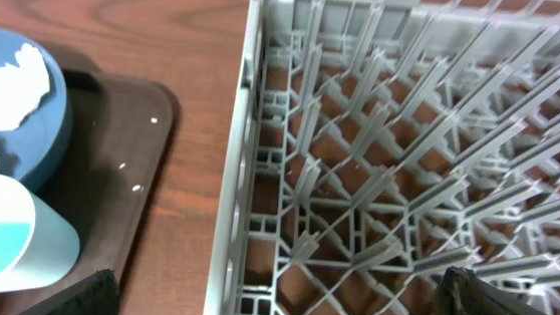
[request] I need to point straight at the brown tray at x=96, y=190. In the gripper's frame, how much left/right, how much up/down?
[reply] 16.5 cm left, then 6.4 cm down
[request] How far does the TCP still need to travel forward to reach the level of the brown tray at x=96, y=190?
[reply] About 19.7 cm
